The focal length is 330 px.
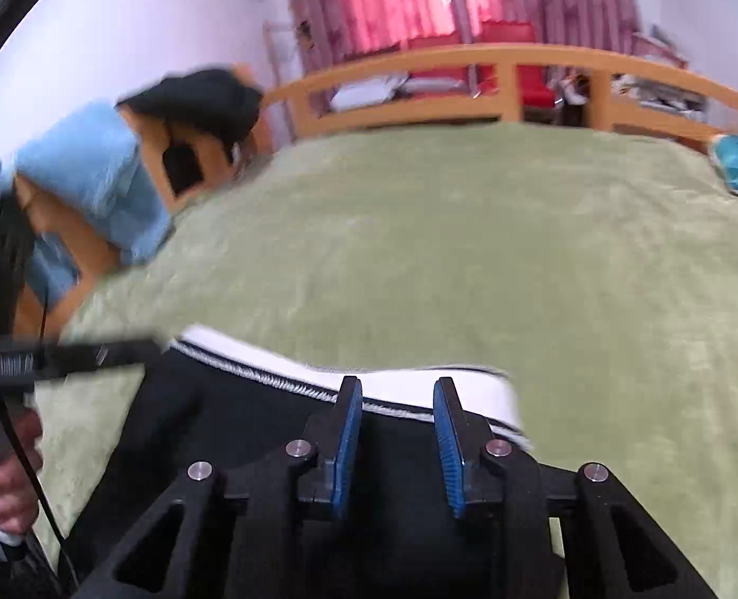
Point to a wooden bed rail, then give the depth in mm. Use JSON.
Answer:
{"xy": [505, 75], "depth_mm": 677}

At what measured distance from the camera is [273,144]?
3.789 feet

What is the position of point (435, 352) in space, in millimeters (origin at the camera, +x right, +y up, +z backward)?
(56, -45, -273)

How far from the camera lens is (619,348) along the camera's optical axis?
8.75 inches

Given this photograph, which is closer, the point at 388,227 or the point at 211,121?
the point at 388,227

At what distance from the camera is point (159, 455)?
162 millimetres

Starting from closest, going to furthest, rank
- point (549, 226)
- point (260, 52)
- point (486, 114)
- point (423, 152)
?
point (549, 226), point (423, 152), point (486, 114), point (260, 52)

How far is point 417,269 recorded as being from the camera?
1.227ft

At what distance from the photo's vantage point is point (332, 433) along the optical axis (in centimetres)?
8.7

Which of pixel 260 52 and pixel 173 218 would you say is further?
pixel 260 52

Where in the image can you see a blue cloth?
(92, 177)

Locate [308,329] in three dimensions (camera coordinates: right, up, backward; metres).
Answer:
(-0.063, -0.031, -0.335)

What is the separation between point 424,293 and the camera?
13.27 inches

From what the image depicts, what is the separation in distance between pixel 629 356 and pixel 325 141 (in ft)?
3.34

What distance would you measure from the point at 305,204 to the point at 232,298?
286 millimetres

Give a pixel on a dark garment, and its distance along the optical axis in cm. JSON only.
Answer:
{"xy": [198, 96], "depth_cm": 67.5}

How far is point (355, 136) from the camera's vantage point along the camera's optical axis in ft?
3.05

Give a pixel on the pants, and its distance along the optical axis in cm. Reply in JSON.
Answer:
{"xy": [261, 419], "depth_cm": 17.0}

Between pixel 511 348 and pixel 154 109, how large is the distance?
99.4cm

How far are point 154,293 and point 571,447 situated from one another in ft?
2.11

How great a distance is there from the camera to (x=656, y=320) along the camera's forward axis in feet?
0.75
